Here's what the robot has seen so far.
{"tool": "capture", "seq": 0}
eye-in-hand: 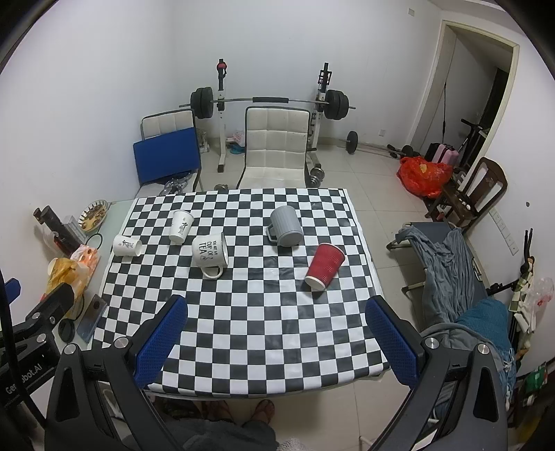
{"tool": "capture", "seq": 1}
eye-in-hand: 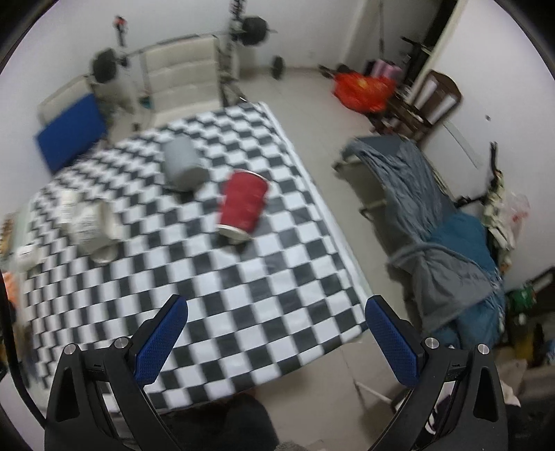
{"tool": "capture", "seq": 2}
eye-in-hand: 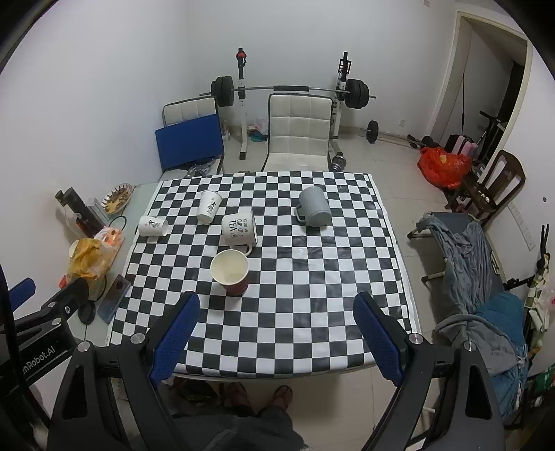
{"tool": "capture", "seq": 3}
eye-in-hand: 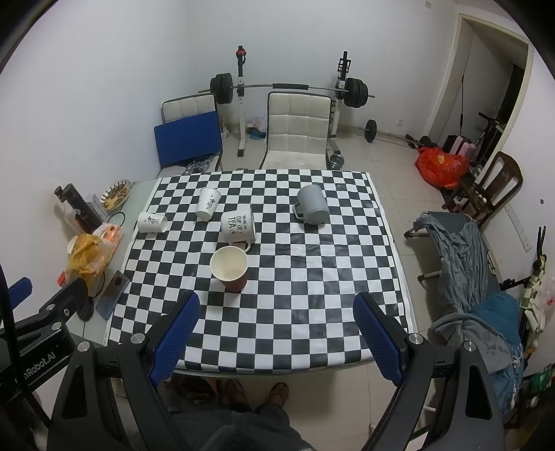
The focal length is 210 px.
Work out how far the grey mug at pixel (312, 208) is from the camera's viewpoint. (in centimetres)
62.4
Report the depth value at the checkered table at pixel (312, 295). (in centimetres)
54.8
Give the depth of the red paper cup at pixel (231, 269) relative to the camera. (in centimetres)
48.4
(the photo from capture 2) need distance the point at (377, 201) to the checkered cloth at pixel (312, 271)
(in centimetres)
39.1
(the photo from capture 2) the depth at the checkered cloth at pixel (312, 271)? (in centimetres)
58.5
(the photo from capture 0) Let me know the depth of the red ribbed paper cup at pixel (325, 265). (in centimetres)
56.0
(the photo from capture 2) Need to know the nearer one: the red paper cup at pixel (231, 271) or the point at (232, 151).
red paper cup at pixel (231, 271)
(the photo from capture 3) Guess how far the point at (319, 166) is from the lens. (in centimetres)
134.0
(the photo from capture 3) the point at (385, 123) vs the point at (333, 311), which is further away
point at (385, 123)
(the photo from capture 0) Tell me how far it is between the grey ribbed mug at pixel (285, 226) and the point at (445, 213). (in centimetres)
227.6
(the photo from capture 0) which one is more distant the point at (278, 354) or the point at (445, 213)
point at (445, 213)
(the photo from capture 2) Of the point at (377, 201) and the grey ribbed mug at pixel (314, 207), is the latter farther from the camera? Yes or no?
No.
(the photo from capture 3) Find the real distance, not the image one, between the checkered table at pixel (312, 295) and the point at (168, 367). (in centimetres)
50.7
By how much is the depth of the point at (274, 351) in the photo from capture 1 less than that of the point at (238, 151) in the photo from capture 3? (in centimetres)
174.0
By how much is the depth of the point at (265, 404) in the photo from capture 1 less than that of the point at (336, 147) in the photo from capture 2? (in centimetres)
130.3
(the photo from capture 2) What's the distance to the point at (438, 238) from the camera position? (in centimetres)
117.3
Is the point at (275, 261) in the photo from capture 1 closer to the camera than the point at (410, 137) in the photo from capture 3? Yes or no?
Yes.
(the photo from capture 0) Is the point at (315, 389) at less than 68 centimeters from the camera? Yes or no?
Yes.
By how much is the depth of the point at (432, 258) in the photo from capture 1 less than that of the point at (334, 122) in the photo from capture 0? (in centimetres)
139.1
